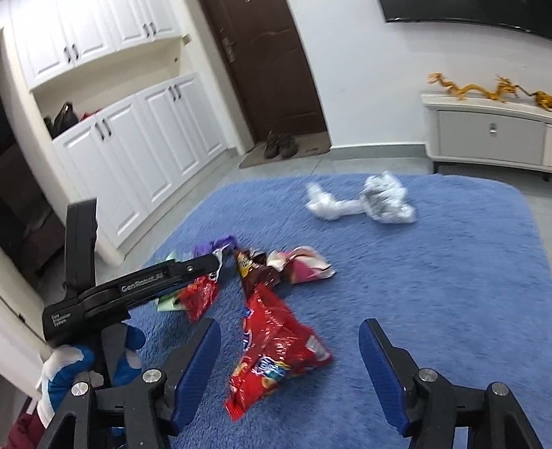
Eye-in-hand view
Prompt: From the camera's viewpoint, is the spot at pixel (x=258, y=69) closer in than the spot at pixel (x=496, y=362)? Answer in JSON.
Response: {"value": false}

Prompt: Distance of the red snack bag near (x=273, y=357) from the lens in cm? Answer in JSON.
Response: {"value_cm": 16.4}

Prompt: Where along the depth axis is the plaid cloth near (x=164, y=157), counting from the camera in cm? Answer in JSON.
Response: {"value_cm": null}

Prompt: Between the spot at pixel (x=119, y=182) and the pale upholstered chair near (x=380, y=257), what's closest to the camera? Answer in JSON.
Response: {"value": null}

